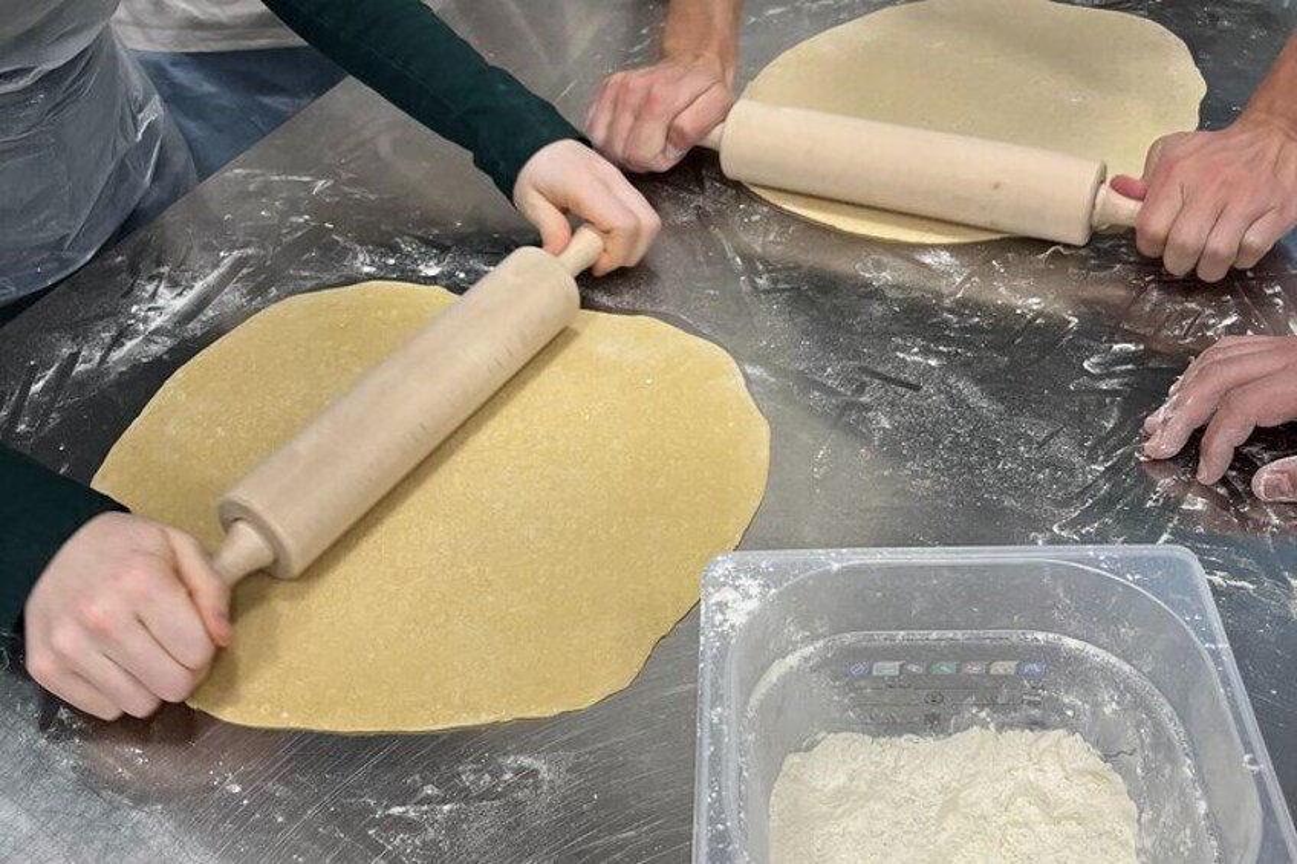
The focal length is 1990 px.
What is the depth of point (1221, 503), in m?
1.157
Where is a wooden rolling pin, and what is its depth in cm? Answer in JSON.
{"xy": [919, 173], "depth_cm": 132.7}
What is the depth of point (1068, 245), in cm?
133.9
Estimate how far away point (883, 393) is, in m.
1.237
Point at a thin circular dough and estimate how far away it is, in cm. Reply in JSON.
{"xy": [467, 526], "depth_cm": 116.8}
